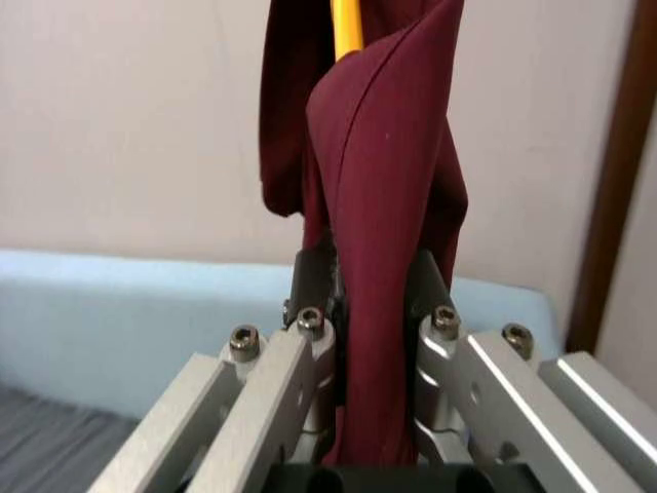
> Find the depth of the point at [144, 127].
76.2 cm
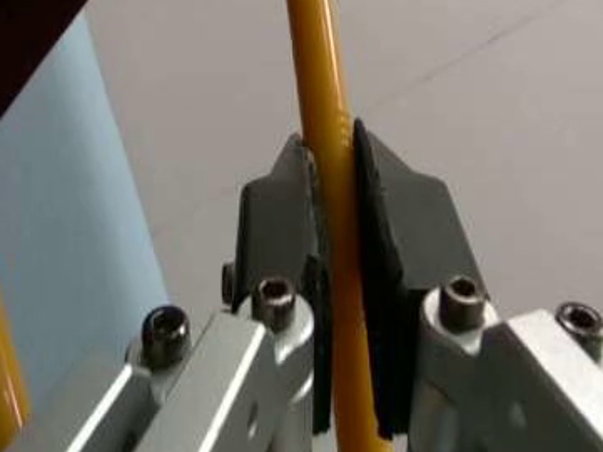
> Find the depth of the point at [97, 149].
57.0 cm
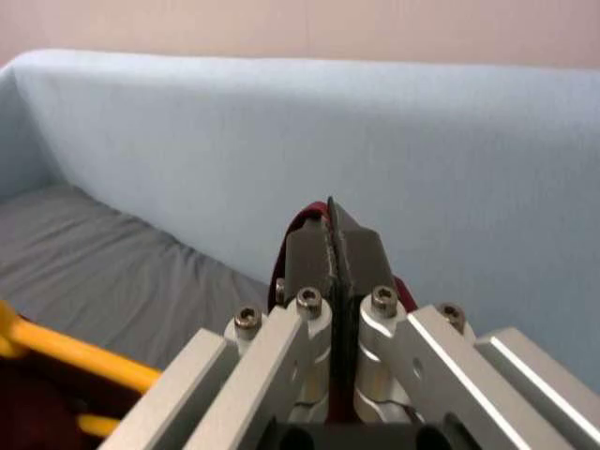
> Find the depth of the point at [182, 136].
74.3 cm
